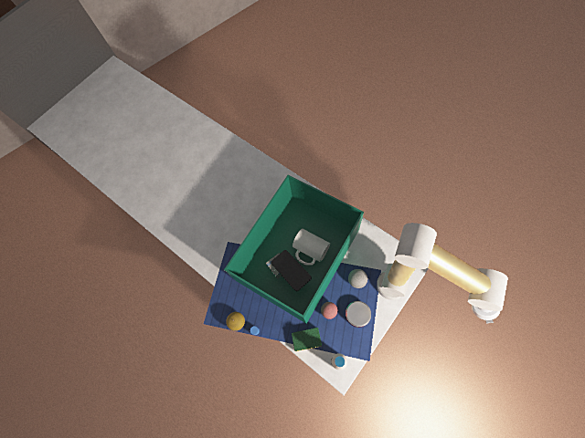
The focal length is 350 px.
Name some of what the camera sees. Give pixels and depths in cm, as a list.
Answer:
- mug (310, 246): 124.2 cm
- ball (329, 310): 117.3 cm
- can (357, 314): 118.1 cm

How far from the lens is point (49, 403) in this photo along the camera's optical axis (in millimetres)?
1846

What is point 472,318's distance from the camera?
1.832m

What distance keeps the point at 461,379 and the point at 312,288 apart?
1.045 m

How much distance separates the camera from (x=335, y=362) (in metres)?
1.035

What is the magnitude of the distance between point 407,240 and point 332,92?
1.901 m

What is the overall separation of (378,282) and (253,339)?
3.088 feet

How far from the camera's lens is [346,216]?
1275 mm

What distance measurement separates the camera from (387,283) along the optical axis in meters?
1.127

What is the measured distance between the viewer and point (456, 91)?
2388 millimetres

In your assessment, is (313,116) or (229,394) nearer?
(229,394)

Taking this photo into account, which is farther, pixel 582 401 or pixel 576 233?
pixel 576 233

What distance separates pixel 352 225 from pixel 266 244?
1.090ft

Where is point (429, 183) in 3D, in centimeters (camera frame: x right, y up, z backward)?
(83.4, 21.5, -214.5)

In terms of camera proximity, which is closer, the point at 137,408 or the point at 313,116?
the point at 137,408

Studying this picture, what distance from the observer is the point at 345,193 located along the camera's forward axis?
7.105 feet

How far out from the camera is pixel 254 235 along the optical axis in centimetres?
122.8

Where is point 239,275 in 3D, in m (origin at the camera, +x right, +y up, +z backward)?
(-0.192, -0.205, -1.285)
